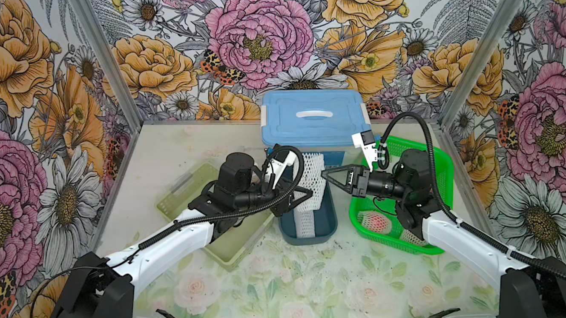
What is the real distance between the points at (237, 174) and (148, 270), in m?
0.227
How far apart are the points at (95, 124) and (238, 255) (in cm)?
61.2
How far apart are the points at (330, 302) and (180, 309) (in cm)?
38.0
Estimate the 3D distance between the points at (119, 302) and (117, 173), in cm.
82.8
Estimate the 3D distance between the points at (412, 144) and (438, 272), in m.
0.393
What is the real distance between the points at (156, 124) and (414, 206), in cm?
99.3
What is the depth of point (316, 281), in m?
0.865
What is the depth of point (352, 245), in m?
0.927
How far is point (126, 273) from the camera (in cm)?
44.6
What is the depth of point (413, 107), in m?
1.243
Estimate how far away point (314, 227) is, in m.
0.926
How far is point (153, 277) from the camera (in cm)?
49.2
